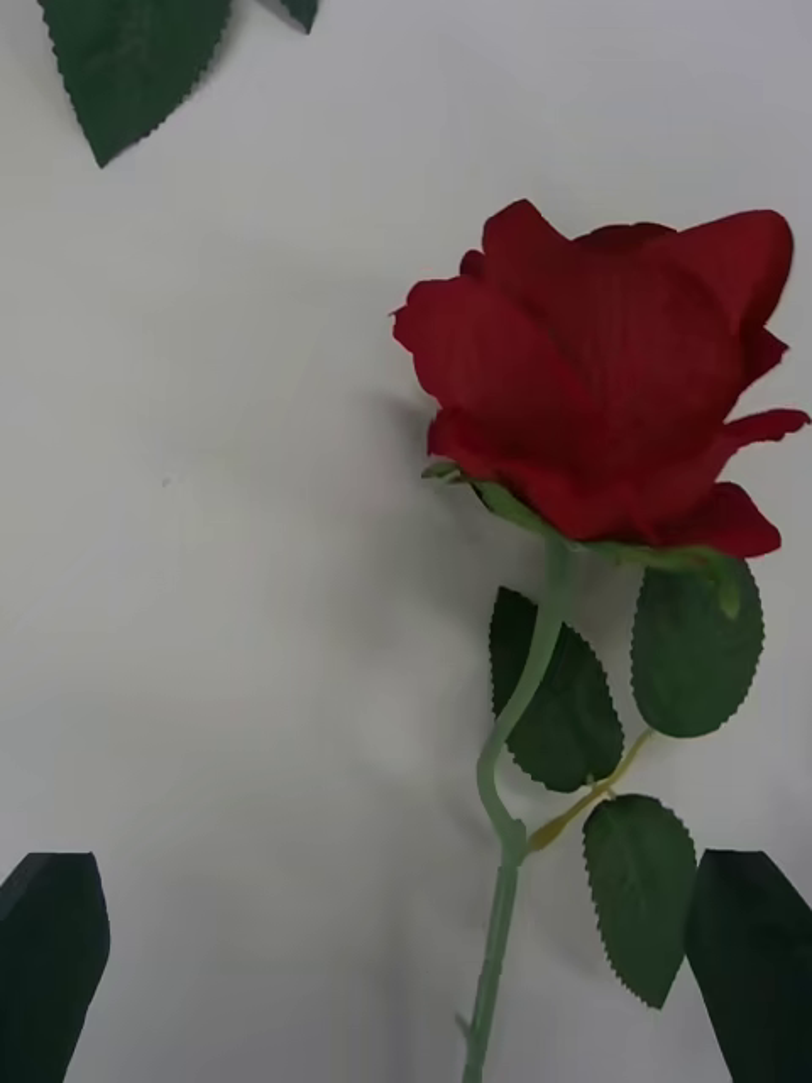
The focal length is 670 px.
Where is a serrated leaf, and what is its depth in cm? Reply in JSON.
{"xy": [641, 870], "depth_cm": 16.6}
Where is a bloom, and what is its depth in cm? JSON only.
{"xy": [608, 322], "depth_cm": 11.6}
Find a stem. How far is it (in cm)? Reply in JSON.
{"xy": [511, 836], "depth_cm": 19.5}
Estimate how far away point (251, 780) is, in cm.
18.3
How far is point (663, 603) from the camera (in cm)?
17.2
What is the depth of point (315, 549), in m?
0.182
